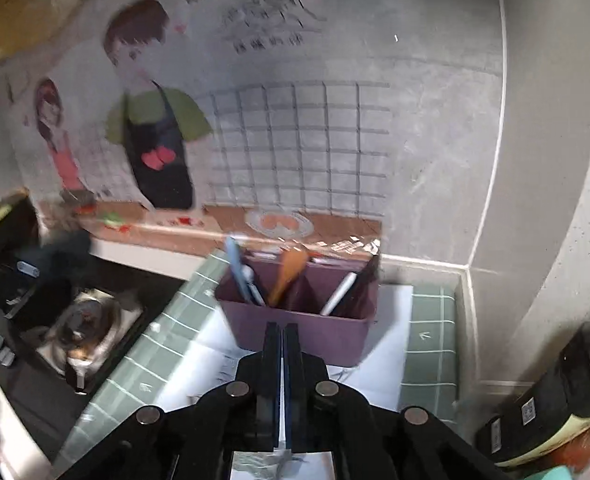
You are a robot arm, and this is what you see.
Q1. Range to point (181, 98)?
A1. 15.2 inches

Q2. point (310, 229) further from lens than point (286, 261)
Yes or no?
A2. Yes

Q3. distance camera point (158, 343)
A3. 15.1 inches

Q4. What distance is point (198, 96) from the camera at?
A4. 14.8 inches

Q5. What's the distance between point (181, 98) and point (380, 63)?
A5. 11.6 inches

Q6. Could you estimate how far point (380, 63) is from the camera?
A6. 11.1 inches

